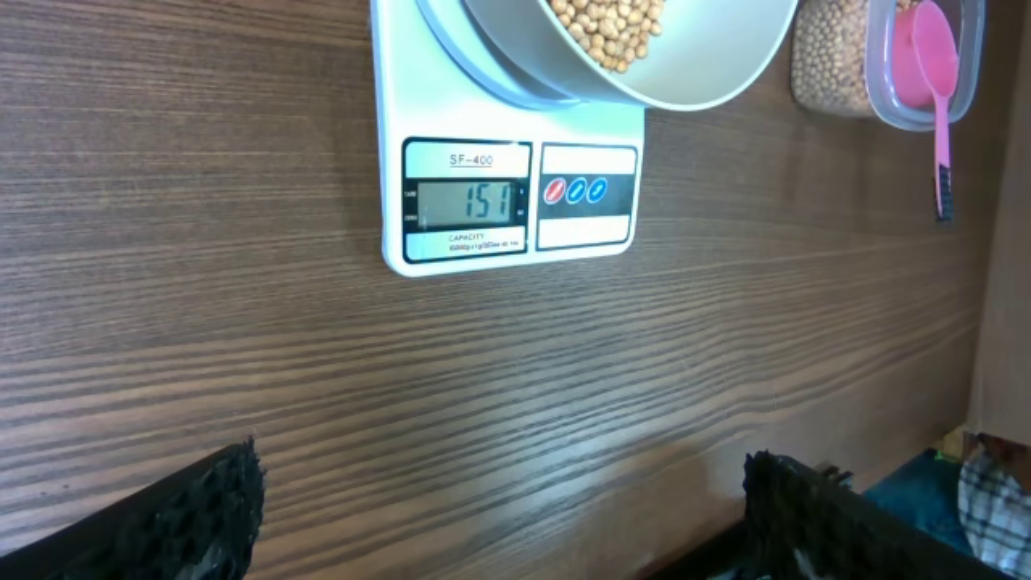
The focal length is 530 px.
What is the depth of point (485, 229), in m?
0.254
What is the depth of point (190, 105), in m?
0.196
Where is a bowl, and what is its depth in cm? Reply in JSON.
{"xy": [714, 49], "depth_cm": 23.5}
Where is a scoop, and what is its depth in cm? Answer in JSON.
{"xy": [925, 58], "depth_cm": 38.1}
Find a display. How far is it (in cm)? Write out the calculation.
Location: (456, 202)
Endpoints: (464, 182), (464, 224)
Size in pixels = 224 − 182 = 42 px
Physical size ≈ 1.9 cm
Depth = focal length × physical size / size in pixels = 530 × 1.9 / 42 = 24.0 cm
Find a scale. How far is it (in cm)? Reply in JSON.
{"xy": [509, 160], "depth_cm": 25.1}
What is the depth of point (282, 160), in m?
0.215
